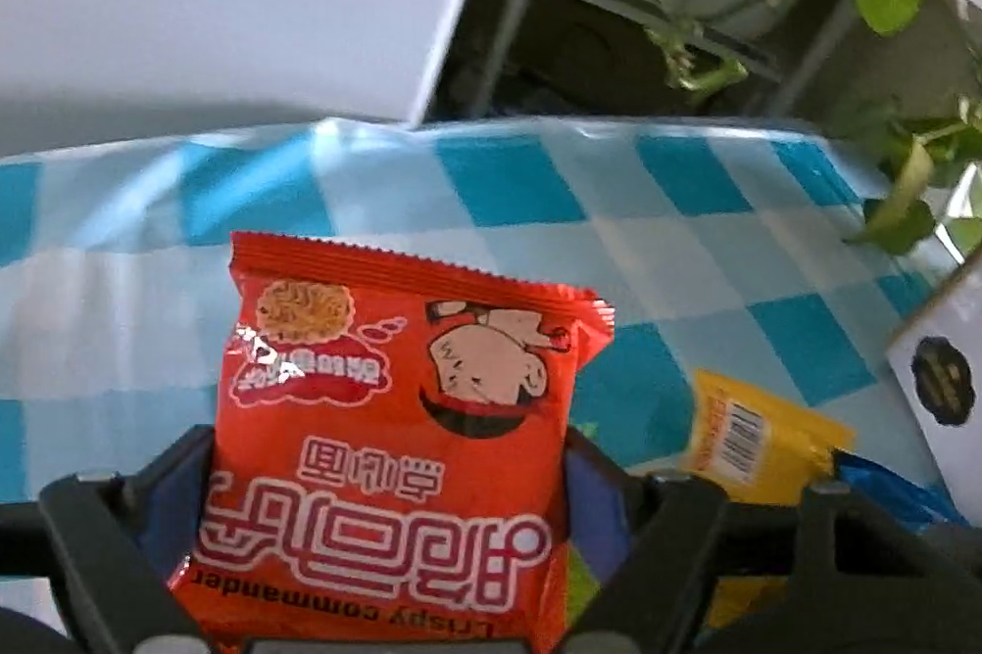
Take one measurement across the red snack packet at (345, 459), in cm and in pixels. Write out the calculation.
True size ≈ 6.7 cm
Edges: (215, 438), (564, 496)
Apparent size = √((564 − 215)² + (496 − 438)²) = 354 px
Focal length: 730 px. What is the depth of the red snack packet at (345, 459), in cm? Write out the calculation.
Depth = focal length × true size / apparent size = 730 × 6.7 / 354 = 13.8 cm
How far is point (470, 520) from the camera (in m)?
0.125
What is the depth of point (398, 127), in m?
0.305
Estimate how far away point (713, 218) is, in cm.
32.5
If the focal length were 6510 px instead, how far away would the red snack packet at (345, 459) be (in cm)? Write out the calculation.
Depth = focal length × true size / apparent size = 6510 × 6.7 / 354 = 123.2 cm
